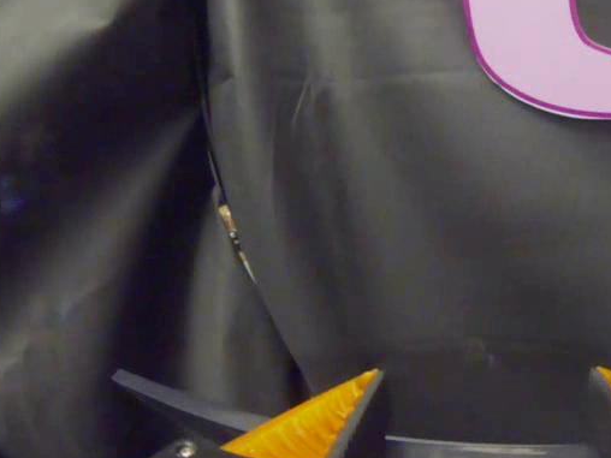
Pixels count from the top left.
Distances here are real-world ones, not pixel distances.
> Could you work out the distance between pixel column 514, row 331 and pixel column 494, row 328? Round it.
2 cm
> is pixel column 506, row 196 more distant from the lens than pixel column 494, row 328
no
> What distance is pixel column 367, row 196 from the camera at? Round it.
36 cm
